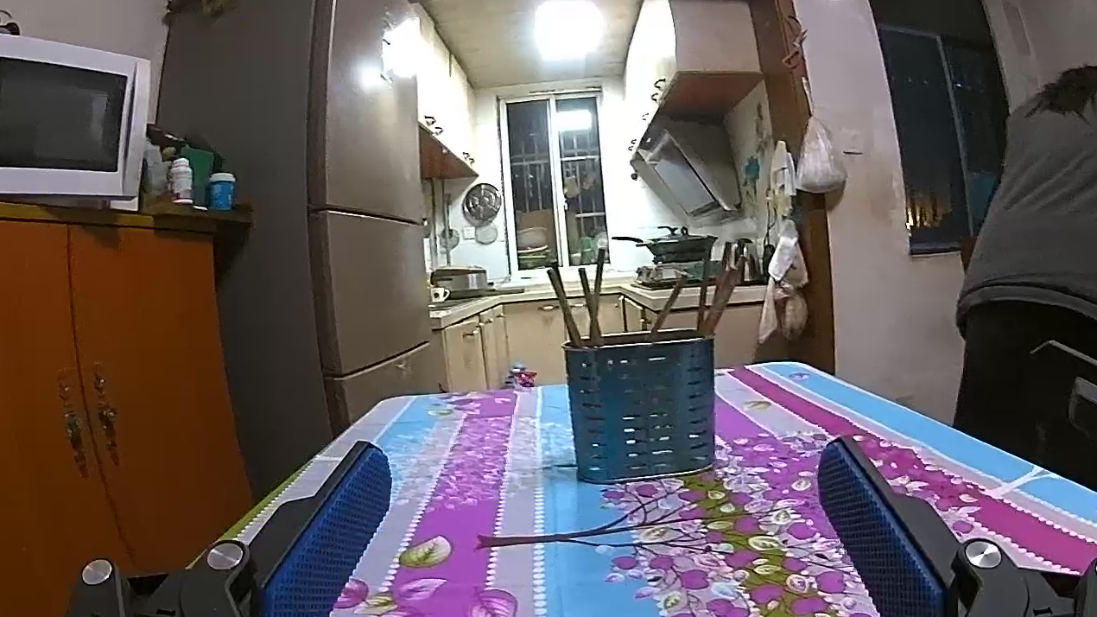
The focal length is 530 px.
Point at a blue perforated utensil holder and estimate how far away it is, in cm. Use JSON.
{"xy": [641, 407], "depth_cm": 51.0}
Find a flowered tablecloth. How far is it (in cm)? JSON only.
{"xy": [518, 606], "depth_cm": 30.9}
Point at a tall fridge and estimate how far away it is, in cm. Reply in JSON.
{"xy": [328, 217], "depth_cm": 99.6}
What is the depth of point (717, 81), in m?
2.095
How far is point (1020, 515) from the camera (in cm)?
30.0
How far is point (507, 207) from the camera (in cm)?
391.9
